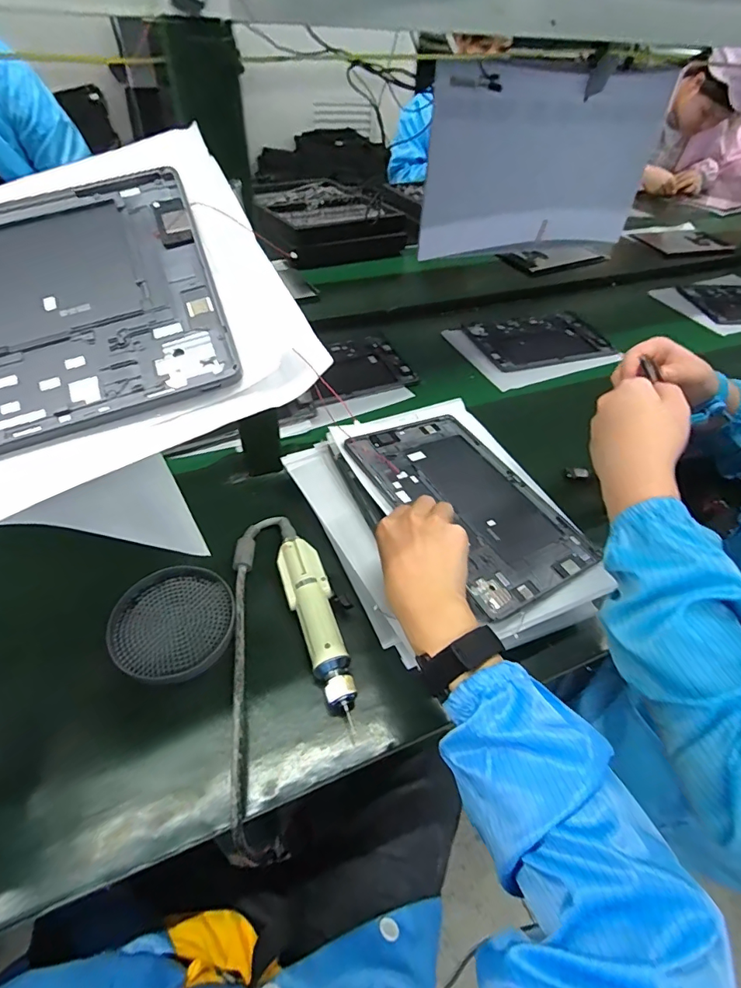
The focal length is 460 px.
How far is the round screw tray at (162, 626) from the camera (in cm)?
44.4
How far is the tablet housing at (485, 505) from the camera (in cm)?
49.8
